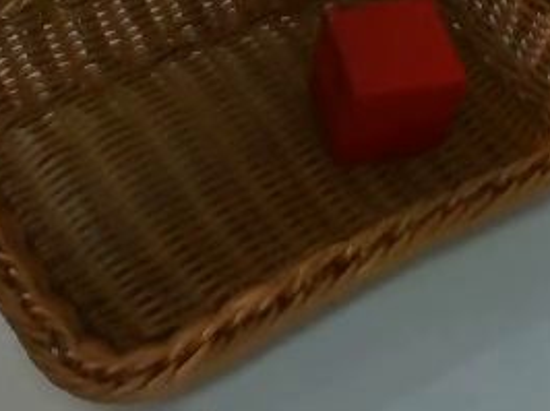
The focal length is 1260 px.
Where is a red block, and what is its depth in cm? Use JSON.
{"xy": [387, 67], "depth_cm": 51.7}
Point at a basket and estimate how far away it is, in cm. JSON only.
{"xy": [102, 116], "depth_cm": 55.7}
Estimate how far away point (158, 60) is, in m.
0.58
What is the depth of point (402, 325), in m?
0.53
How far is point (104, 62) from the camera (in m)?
0.56
